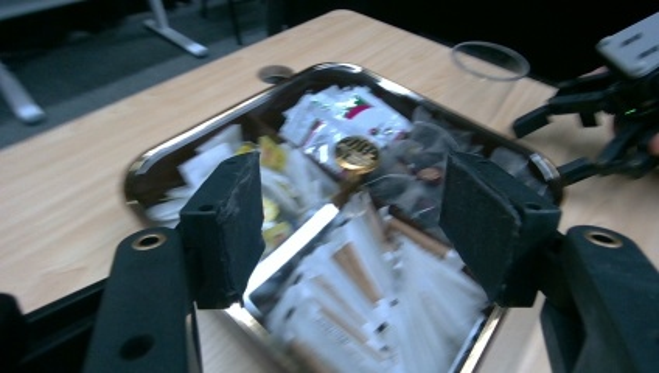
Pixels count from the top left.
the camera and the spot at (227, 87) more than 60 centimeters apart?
No
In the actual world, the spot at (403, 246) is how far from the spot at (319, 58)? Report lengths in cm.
~35.6 centimeters
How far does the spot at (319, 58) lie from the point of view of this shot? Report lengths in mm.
~487 millimeters
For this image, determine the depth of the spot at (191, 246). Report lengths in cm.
~7.6 centimeters
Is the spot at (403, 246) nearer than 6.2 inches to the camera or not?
No
